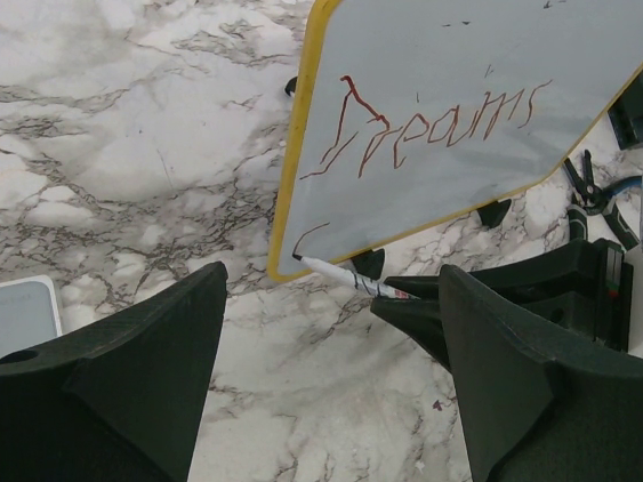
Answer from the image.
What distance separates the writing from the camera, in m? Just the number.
0.261
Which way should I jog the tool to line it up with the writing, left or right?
right
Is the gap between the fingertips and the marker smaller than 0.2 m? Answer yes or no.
yes
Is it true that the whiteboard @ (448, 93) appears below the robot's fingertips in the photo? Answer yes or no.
no
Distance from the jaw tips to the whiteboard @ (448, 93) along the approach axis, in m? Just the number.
0.119
